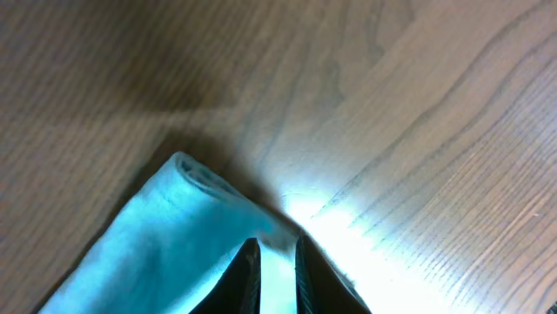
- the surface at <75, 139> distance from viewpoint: 0.15 m
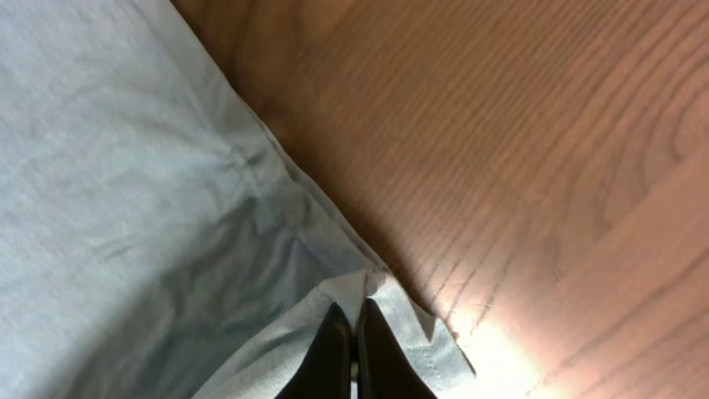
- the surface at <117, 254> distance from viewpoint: 0.18 m
